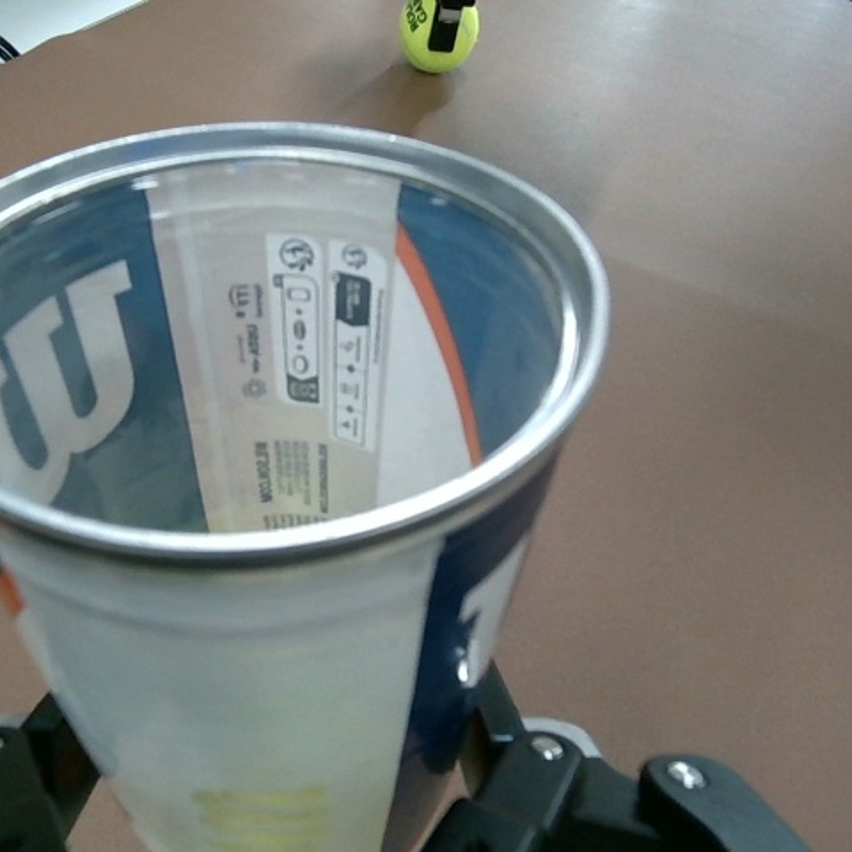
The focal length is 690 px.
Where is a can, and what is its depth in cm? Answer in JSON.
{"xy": [236, 389], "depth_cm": 16.0}
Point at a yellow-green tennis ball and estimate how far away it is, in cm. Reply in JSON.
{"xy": [425, 57], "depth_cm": 59.1}
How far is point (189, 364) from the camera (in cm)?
15.3
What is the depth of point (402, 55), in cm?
63.3
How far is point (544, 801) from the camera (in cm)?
9.5
